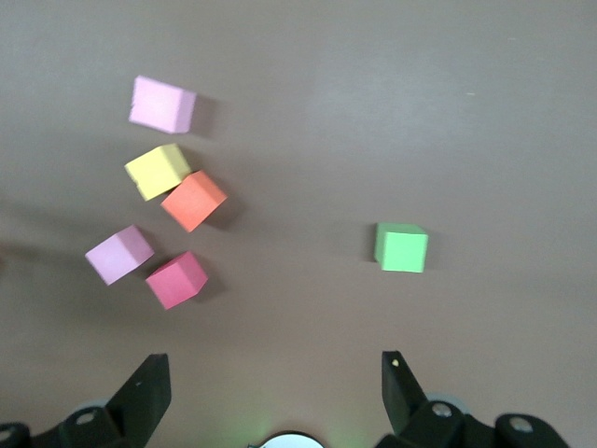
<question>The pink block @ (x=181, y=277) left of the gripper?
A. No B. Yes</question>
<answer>B. Yes</answer>
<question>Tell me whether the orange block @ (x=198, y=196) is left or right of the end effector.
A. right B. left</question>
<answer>B. left</answer>
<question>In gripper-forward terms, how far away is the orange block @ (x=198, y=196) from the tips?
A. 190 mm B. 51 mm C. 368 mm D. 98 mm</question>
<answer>C. 368 mm</answer>
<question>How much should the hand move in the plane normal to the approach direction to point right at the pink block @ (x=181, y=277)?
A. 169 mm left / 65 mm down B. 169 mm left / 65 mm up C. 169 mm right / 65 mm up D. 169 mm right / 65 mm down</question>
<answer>A. 169 mm left / 65 mm down</answer>
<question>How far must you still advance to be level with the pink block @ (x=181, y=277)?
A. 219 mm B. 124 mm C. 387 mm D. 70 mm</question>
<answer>C. 387 mm</answer>
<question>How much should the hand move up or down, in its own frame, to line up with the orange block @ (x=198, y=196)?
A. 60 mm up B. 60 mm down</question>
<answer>A. 60 mm up</answer>
